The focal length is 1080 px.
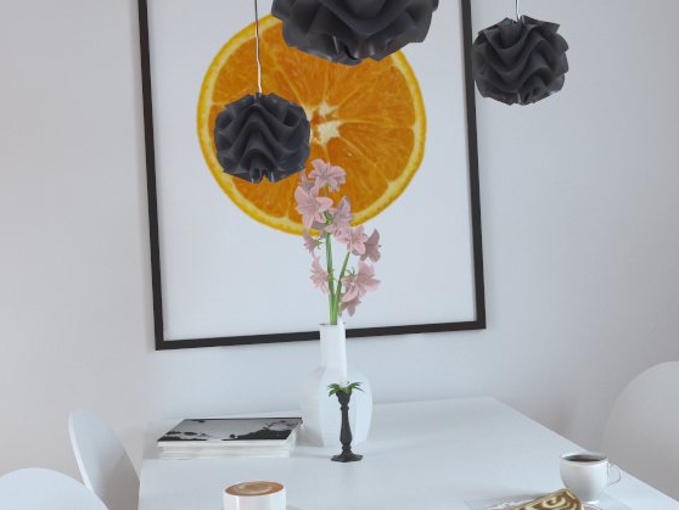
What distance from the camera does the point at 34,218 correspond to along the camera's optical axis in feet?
8.14

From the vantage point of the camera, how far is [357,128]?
259 cm

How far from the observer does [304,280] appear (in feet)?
8.46

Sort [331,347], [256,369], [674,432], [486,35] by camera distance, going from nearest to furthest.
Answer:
[486,35]
[331,347]
[674,432]
[256,369]

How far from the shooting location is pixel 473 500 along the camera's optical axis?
1752mm

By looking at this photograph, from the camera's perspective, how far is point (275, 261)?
2567 mm

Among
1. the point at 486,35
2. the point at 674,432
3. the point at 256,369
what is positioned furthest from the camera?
the point at 256,369

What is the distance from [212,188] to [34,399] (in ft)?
2.11

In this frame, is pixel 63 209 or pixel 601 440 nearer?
pixel 63 209

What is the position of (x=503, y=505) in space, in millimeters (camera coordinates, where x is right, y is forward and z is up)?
(250, 1683, -384)

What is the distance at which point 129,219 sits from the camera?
2.52 metres

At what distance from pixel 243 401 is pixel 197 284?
301mm

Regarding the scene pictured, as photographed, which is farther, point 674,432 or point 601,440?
point 601,440

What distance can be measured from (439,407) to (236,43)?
98 cm

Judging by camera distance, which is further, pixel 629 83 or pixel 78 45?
pixel 629 83

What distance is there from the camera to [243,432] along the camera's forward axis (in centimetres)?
215

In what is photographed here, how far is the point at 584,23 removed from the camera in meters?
2.68

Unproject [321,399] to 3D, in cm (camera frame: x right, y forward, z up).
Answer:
(-4, 215, -29)

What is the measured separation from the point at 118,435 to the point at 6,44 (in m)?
0.95

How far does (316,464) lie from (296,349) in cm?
59

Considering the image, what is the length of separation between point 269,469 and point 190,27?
3.55 feet

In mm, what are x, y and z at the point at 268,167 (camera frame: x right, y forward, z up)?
(-122, 1837, 150)

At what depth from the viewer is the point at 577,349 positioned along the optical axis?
2710 mm
